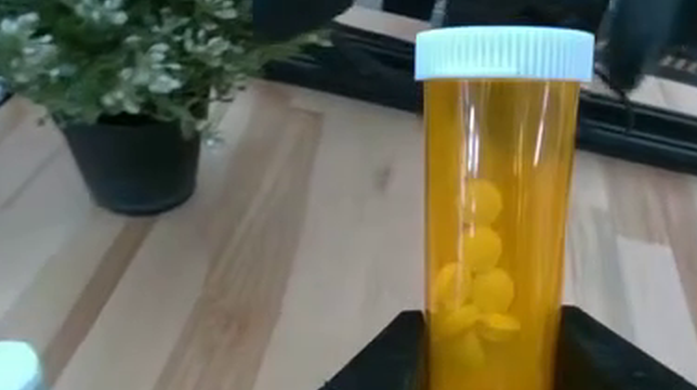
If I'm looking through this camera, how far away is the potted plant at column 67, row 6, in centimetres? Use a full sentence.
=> In this image, the depth of the potted plant at column 67, row 6 is roughly 24.9 cm.
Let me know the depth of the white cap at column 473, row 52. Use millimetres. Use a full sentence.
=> The range from the camera to the white cap at column 473, row 52 is 82 mm.
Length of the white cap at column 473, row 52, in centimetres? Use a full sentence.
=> Lengthwise, the white cap at column 473, row 52 comes in at around 2.6 cm.
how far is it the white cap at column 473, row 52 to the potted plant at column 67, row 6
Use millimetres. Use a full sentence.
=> In the real scene, the white cap at column 473, row 52 and the potted plant at column 67, row 6 are separated by 238 mm, point to point.
